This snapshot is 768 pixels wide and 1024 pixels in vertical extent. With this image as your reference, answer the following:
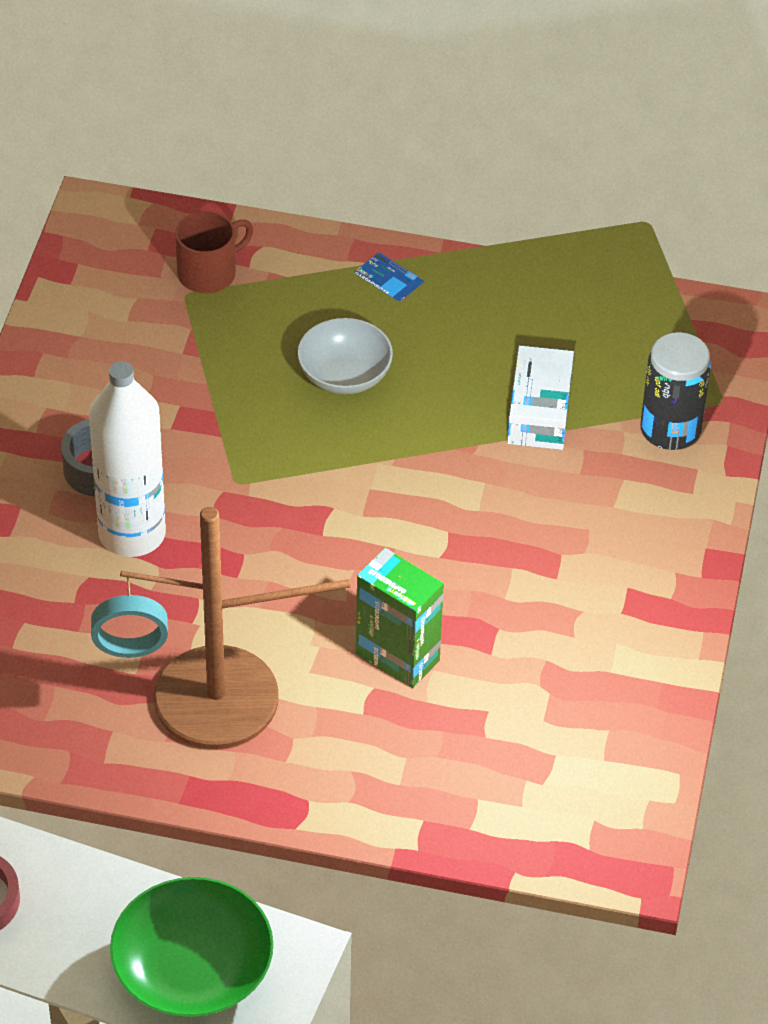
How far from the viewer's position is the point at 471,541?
4.101 meters

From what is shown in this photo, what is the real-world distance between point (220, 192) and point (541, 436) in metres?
1.745

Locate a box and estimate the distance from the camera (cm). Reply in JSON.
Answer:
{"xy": [540, 397], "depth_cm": 418.9}

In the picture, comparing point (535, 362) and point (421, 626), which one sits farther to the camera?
point (535, 362)

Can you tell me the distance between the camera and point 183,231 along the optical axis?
437.8 cm

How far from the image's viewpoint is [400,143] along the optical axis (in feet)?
19.287

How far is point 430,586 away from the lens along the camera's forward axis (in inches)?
151.49

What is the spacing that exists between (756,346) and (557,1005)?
1.059 metres

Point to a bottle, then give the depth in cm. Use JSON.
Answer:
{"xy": [127, 465], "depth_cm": 393.5}

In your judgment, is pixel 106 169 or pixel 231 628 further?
pixel 106 169

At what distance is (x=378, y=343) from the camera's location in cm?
429.3

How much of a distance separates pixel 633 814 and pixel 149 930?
71.9 centimetres

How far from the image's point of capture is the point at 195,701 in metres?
3.908

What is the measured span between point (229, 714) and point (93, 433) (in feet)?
1.284

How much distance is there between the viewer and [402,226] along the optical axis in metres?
5.737

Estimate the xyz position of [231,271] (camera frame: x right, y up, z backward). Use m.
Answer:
(-0.214, 0.337, -4.380)

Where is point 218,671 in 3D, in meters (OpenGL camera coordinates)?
(-0.205, -0.197, -3.867)

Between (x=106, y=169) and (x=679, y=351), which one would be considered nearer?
(x=679, y=351)

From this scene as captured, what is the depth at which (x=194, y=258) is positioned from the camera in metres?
4.333
